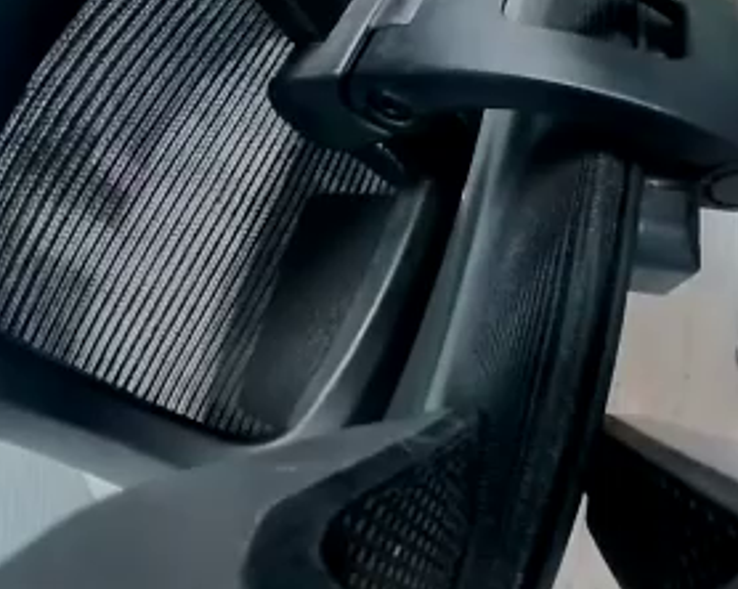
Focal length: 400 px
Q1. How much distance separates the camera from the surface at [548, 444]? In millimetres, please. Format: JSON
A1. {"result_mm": 86}

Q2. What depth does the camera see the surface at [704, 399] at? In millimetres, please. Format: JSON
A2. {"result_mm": 624}

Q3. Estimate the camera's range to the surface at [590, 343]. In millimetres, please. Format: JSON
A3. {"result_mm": 87}

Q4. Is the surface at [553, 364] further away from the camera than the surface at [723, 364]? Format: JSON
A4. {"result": false}

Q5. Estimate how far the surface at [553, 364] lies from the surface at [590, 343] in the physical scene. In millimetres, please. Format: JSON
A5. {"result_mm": 11}

